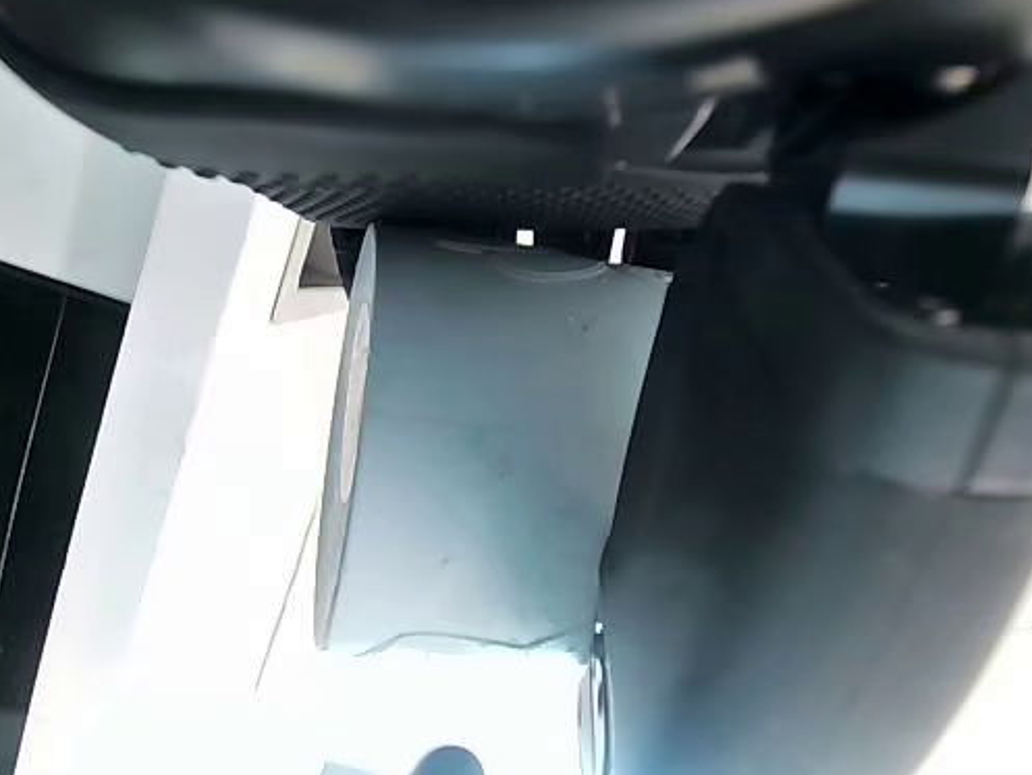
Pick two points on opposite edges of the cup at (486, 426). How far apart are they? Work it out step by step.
Actual size ≈ 6.0 cm
Edge pixels: (453, 641), (515, 249)
Size in the image = √((515 - 453)² + (641 - 249)²) = 397 px
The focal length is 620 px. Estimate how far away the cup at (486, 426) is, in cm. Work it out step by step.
Distance = focal length × actual size / size in the image = 620 × 6.0 / 397 = 9.4 cm
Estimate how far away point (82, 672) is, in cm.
32.0
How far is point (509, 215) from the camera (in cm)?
8.3
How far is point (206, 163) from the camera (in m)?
0.06
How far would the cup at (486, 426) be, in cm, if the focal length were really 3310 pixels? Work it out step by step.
Distance = focal length × actual size / size in the image = 3310 × 6.0 / 397 = 50.0 cm
